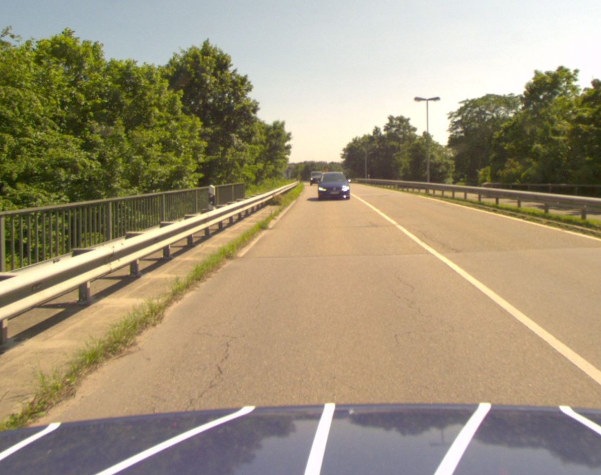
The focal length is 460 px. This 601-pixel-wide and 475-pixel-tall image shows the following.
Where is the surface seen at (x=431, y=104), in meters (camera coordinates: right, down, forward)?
(8.78, -8.79, 29.01)

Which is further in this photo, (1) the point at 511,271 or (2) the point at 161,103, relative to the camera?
(2) the point at 161,103

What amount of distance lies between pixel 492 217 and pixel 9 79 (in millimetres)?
15128

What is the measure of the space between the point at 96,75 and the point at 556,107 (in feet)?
79.7

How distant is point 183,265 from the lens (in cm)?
835

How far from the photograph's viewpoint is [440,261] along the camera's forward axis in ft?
29.2

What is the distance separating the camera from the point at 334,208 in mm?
20301

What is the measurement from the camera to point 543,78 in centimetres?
2939

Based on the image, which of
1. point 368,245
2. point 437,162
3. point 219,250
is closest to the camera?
point 219,250

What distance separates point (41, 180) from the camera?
42.7 ft

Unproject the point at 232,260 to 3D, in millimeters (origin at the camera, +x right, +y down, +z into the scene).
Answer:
(-1184, 384, 8512)

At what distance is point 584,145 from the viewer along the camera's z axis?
61.1 ft

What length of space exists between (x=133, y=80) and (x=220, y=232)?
6334 millimetres

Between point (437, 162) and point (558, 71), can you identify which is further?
point (437, 162)

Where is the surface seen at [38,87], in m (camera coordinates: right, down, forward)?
(-7.98, -4.62, 14.14)

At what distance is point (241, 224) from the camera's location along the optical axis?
14413mm

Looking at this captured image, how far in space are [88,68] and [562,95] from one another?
28770 mm

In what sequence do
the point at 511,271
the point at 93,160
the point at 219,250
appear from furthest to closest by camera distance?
the point at 93,160 > the point at 219,250 > the point at 511,271

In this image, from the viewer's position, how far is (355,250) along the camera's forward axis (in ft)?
34.1

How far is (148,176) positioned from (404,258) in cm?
721

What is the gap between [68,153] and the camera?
13.2 metres

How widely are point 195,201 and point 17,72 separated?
5151 mm

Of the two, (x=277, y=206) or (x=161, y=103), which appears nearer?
(x=161, y=103)
